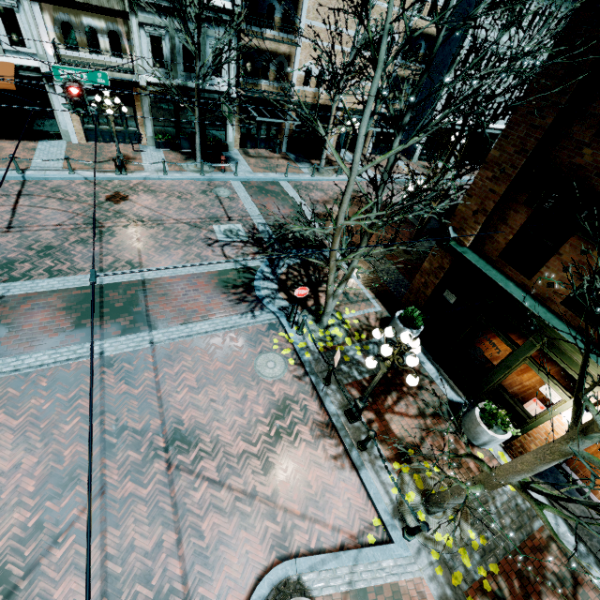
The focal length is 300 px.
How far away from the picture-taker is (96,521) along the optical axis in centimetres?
601

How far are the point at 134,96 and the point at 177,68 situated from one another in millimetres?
2913

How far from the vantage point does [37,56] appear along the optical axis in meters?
14.8

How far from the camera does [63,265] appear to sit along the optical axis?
10.7 meters

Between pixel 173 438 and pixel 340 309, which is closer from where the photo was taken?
pixel 173 438

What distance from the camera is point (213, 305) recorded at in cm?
1070

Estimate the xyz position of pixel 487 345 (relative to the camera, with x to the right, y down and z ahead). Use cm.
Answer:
(728, 177, 1167)

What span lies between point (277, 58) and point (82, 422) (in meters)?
21.9

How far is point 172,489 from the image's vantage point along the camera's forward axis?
662 cm

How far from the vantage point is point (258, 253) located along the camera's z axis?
44.0 ft

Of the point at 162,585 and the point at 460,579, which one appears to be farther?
the point at 460,579

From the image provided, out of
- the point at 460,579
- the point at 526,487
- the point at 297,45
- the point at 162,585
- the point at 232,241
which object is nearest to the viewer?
the point at 526,487

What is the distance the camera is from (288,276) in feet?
41.5

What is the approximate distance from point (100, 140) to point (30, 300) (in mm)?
13388

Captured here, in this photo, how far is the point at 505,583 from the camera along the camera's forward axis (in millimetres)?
6473

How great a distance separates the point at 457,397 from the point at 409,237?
10.1 meters

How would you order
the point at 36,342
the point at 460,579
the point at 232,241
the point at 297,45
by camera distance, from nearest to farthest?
the point at 460,579 < the point at 36,342 < the point at 232,241 < the point at 297,45

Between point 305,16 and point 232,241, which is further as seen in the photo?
point 305,16

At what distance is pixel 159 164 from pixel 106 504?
1707cm

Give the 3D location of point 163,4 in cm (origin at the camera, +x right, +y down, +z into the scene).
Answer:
(-679, -1473, 1494)

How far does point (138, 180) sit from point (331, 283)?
13.2m

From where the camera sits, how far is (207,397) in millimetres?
8273

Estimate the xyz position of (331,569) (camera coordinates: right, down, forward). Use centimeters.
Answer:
(64, 545, 607)
